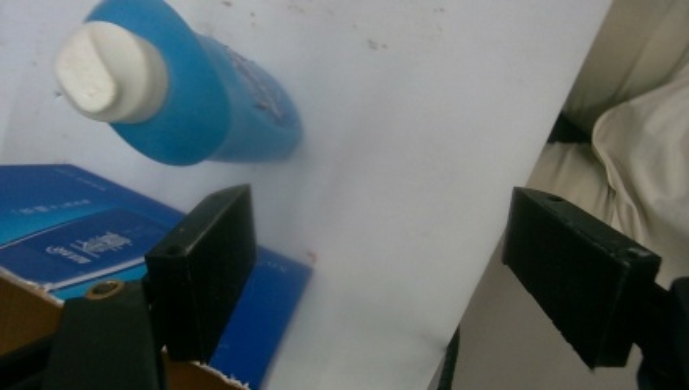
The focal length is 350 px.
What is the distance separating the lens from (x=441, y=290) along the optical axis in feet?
1.024

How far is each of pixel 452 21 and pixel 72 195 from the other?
0.320 metres

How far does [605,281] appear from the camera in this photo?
2.74 inches

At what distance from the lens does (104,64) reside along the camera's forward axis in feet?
0.356

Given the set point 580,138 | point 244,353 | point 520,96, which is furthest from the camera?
point 580,138

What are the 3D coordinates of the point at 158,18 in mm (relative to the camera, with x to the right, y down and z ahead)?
(-74, -70, 138)

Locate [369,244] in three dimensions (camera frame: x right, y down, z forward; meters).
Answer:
(0.022, 0.043, 0.311)

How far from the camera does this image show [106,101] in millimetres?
108

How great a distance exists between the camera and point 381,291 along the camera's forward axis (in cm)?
31.6

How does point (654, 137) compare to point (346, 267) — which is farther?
point (654, 137)

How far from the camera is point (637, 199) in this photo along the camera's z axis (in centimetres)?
36.7

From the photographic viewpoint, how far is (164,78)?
12.5 cm

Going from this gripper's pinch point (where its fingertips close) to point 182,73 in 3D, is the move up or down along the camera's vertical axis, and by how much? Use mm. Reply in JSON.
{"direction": "up", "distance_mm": 53}

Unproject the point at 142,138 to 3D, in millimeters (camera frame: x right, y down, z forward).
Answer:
(-78, -22, 135)

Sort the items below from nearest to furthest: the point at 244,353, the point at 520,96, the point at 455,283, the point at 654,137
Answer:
the point at 244,353 < the point at 520,96 < the point at 455,283 < the point at 654,137

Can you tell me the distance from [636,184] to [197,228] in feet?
1.452

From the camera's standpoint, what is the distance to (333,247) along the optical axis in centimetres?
31.4

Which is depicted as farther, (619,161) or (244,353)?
(619,161)

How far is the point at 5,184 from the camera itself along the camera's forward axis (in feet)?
0.773

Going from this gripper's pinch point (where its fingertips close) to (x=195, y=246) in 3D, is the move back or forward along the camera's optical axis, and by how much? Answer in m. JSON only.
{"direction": "back", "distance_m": 0.041}

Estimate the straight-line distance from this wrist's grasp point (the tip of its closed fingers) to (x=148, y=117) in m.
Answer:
0.089

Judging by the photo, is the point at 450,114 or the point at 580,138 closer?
the point at 450,114

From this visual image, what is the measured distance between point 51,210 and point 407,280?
268 millimetres

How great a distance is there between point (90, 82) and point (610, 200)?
1.520 ft

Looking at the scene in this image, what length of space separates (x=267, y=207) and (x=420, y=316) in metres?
0.168

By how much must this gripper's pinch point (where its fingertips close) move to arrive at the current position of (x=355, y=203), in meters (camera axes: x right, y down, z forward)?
(-0.001, 0.000, 0.193)

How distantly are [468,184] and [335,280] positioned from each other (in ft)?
0.470
